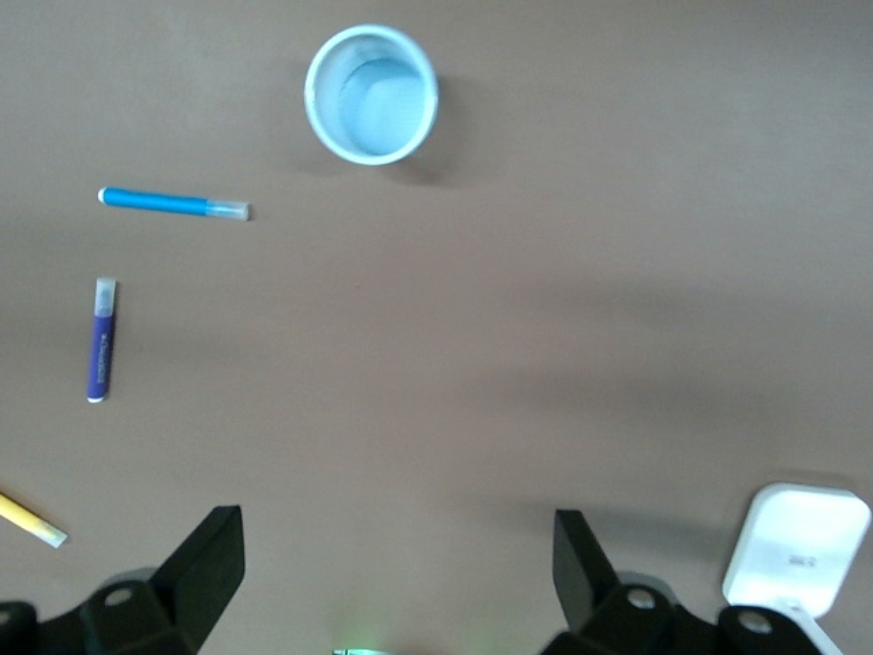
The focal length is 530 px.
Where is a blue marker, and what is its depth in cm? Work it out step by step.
Location: (113, 197)
Edge pixels: (98, 195), (247, 212)
Span in pixels = sqrt((247 - 98)^2 + (212 - 195)^2) = 150 px
True span: about 13.3 cm
Distance from the camera = focal length * true span / span in pixels = 530 * 13.3 / 150 = 47.0 cm
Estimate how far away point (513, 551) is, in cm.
59.6
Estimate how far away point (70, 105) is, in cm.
45.8
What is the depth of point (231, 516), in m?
0.142
